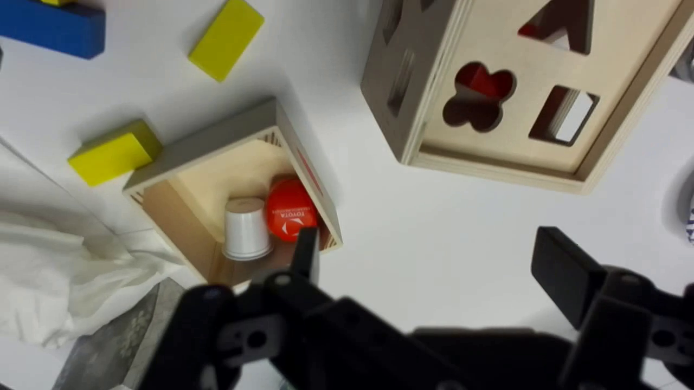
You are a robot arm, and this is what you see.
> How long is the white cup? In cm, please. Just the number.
6
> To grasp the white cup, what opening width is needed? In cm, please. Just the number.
4
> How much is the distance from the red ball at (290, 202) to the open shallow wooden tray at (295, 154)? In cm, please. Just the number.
5
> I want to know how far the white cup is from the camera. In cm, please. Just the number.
36
